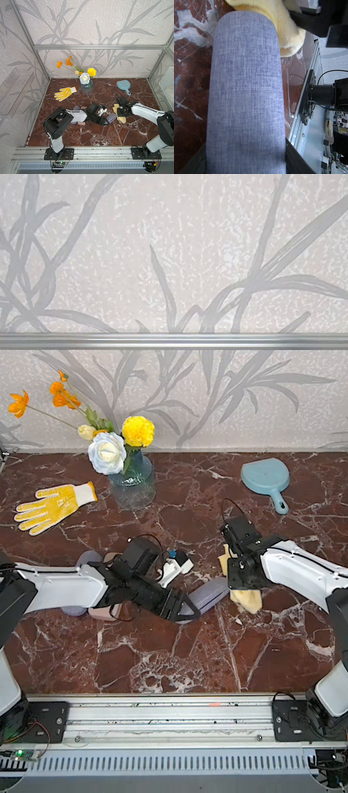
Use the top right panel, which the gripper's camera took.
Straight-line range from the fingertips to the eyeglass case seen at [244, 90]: 5.4 centimeters.
